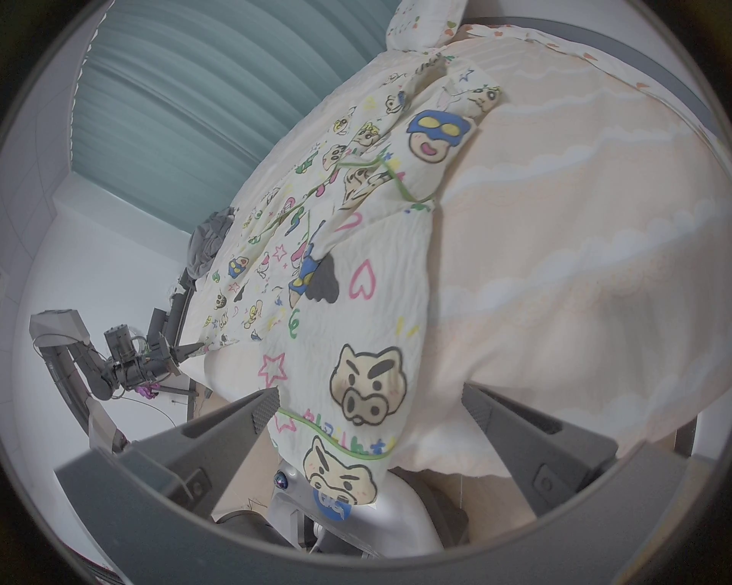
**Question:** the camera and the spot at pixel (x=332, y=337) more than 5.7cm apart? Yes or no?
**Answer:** Yes.

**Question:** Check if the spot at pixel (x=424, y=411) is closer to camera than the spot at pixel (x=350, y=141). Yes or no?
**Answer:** Yes.

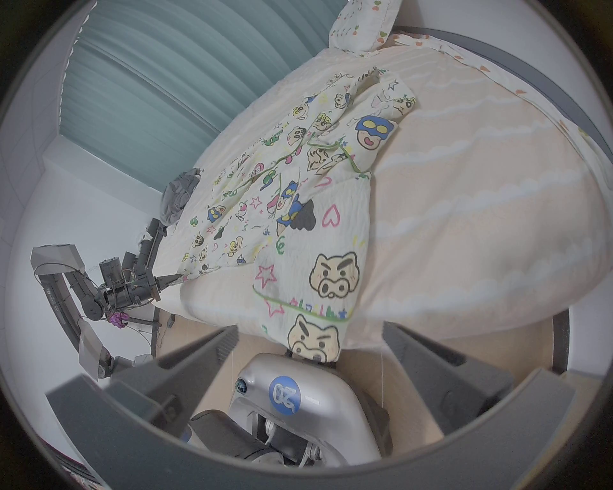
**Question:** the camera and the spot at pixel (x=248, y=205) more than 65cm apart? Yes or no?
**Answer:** No.

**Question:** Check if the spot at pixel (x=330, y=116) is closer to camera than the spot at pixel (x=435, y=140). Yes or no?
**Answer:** No.

